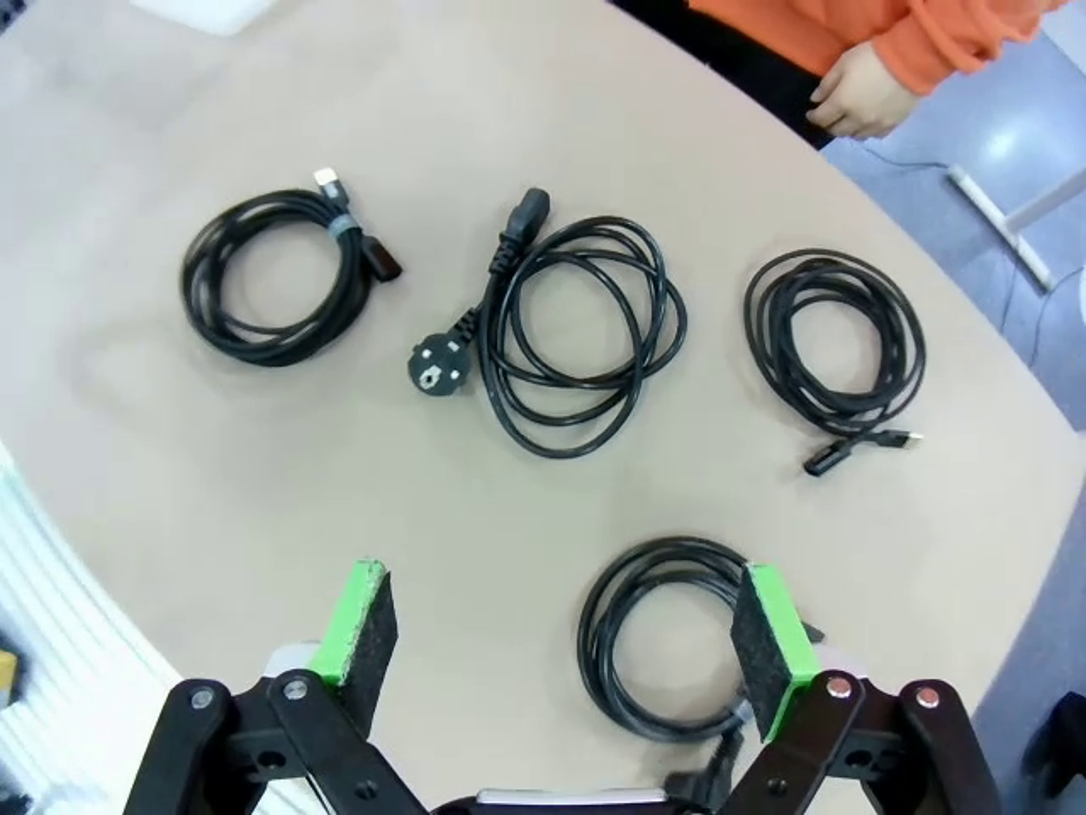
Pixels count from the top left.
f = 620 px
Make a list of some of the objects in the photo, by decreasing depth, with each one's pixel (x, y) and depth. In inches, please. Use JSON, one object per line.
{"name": "coiled black cable", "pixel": [793, 281], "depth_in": 15.1}
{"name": "coiled black cable", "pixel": [365, 260], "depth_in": 14.7}
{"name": "coiled black cable", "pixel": [710, 566], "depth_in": 14.3}
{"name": "coiled black cable", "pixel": [438, 365], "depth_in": 13.6}

